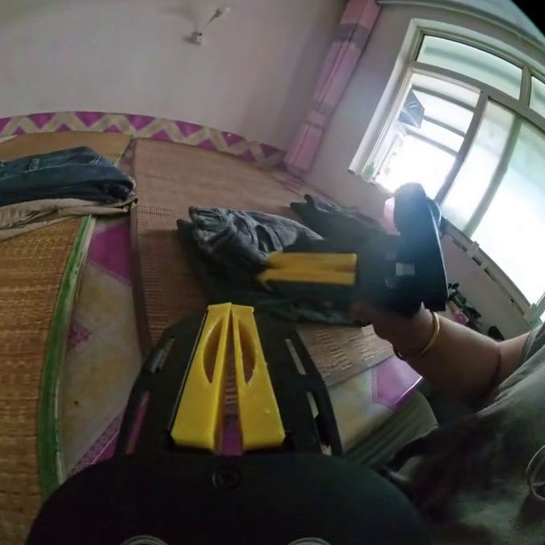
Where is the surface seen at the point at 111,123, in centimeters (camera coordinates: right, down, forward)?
(-125.5, -129.8, 138.0)

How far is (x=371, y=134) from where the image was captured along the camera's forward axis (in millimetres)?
1742

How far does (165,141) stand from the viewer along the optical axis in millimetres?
1618

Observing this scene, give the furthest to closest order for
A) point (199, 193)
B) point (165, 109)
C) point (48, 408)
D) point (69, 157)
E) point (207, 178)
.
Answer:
point (165, 109) → point (207, 178) → point (199, 193) → point (69, 157) → point (48, 408)

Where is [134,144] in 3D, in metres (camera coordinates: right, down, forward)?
(-0.869, -0.891, 1.224)

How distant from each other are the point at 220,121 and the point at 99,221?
1.962 metres

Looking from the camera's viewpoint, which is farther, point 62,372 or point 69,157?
point 69,157

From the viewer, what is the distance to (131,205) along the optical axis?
461 millimetres

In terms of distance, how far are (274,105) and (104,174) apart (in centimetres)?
218.5

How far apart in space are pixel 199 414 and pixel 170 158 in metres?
1.347

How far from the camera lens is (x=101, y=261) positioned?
328mm

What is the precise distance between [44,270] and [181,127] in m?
2.031

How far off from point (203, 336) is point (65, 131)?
2.262 m

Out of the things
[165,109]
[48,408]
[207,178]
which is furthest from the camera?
[165,109]

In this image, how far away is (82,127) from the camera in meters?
1.253

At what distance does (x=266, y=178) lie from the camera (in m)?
1.521

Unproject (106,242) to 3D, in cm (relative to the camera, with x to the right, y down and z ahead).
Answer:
(-31.6, -6.8, 36.7)

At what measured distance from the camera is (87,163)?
1.218 feet

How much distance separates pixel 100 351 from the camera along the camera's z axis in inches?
8.30

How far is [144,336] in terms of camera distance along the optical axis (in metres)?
0.252

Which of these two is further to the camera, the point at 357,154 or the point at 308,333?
the point at 357,154

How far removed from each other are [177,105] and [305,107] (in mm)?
1285

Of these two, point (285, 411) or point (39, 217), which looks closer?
point (285, 411)
